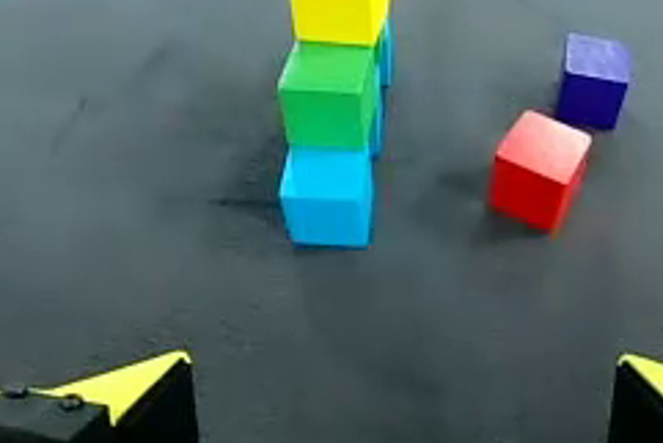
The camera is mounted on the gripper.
Input: In the camera's image, would moving the green cube at (328, 86) straight to the left head it toward the red cube at (543, 155)?
Output: no
Input: To centre the purple cube at (598, 64) in view, should the wrist camera pan left or right?
Output: right
